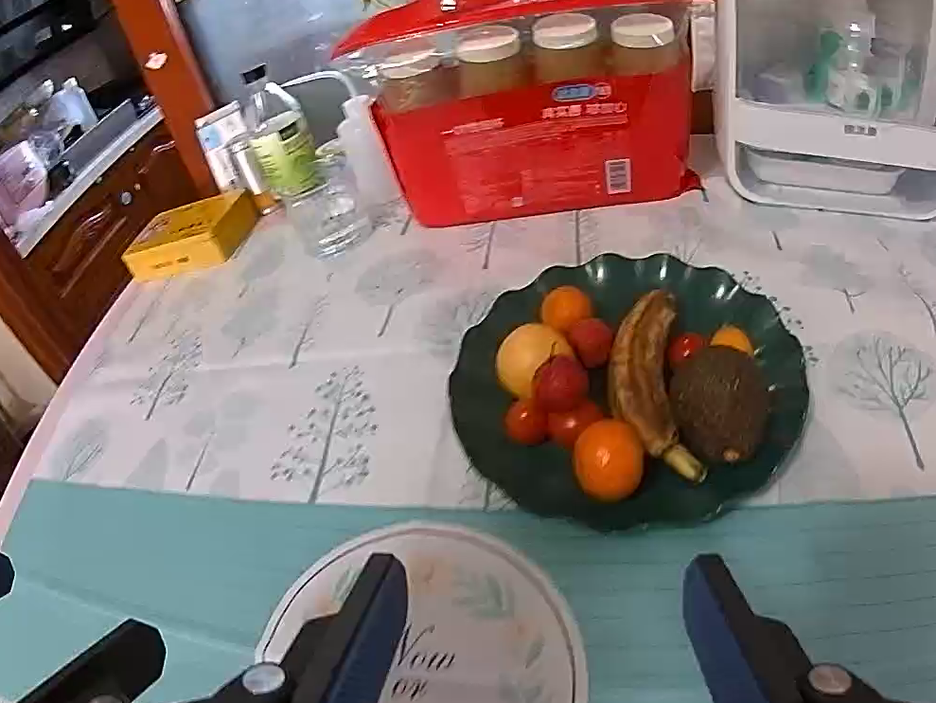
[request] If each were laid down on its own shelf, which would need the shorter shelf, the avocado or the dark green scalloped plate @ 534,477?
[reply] The avocado
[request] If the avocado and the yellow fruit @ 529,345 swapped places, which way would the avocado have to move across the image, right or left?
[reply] Left
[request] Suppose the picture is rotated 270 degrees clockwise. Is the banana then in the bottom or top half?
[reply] Top
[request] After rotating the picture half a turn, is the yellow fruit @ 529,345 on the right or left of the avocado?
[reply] Right
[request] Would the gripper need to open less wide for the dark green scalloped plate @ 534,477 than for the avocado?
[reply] No
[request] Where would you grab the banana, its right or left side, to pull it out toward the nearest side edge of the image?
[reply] Right
